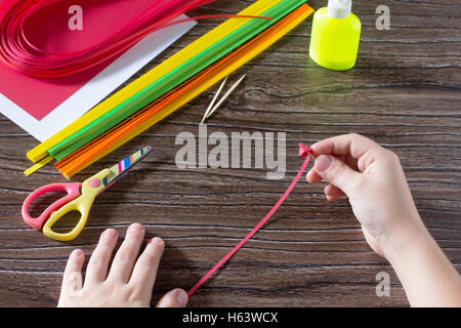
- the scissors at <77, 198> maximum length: 130 mm
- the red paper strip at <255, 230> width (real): 4 mm
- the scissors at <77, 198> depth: 760 mm
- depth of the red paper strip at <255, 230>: 750 mm
